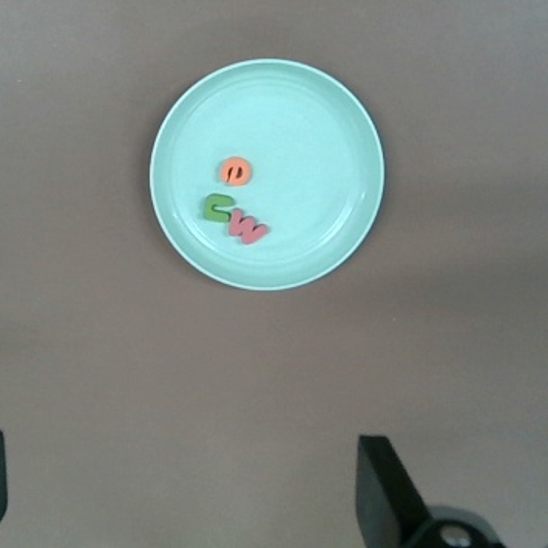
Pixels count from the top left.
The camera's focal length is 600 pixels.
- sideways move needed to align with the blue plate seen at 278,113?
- 59 millimetres to the right, roughly.
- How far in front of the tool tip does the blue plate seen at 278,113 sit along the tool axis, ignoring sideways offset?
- 366 millimetres or so.
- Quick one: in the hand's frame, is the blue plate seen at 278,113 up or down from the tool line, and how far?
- You'd move 119 millimetres up.
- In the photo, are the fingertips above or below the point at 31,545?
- The fingertips appear above the point at 31,545 in the photo.
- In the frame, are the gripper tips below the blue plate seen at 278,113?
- Yes.
